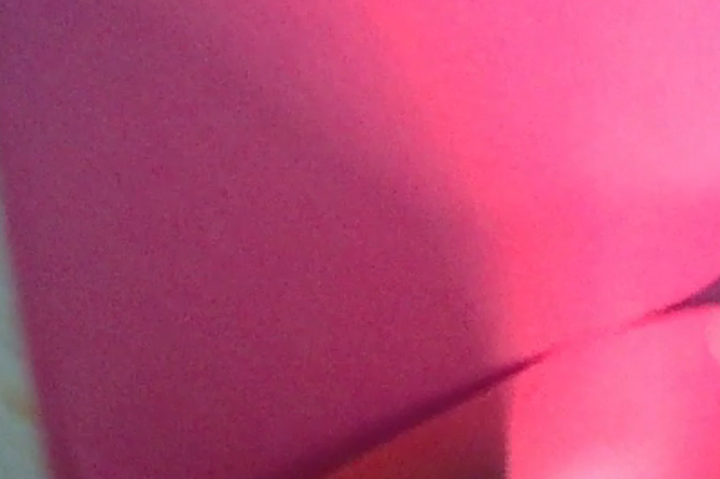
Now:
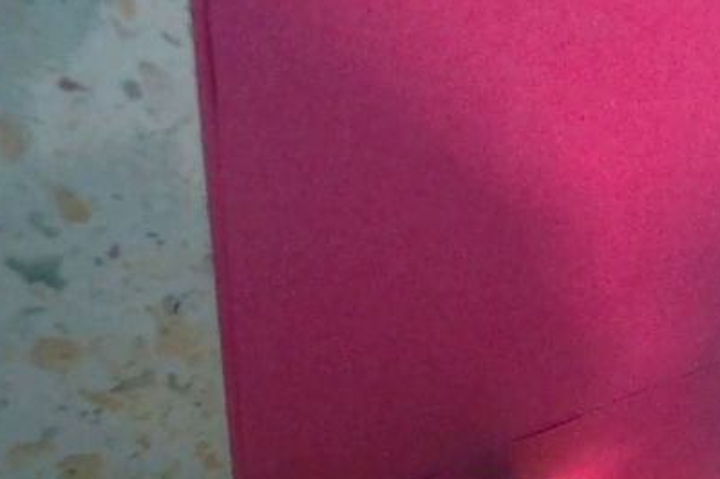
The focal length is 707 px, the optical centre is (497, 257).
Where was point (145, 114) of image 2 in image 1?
out of view
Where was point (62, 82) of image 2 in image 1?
out of view
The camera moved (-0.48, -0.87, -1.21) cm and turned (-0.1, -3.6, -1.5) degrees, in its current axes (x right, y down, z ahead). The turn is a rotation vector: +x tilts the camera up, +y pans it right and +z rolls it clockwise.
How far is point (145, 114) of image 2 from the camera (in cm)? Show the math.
In image 1: out of view, so can't triangulate
Depth by eye ≈ 5.0 cm
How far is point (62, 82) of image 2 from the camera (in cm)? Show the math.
In image 1: out of view, so can't triangulate
Depth by eye ≈ 4.6 cm
